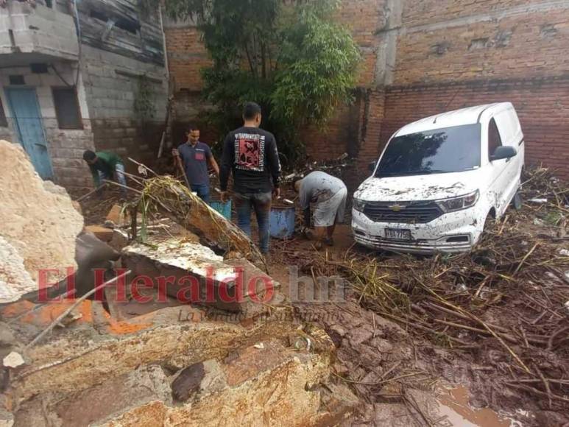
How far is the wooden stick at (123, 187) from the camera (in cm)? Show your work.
Opposite edges: (102, 183), (141, 192)
Actual size ≈ 32.2 cm
Apparent size = √((141 − 102)² + (192 − 183)²) = 40 px
Focal length ≈ 310 px
Distance from the camera = focal length × actual size ÷ apparent size = 310 × 32.2 ÷ 40 = 249.6 cm
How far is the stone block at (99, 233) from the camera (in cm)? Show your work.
Opposite edges: (85, 227), (112, 237)
Actual size ≈ 26.4 cm
Apparent size = √((112 − 85)² + (237 − 227)²) = 29 px
Distance from the camera = focal length × actual size ÷ apparent size = 310 × 26.4 ÷ 29 = 282.2 cm
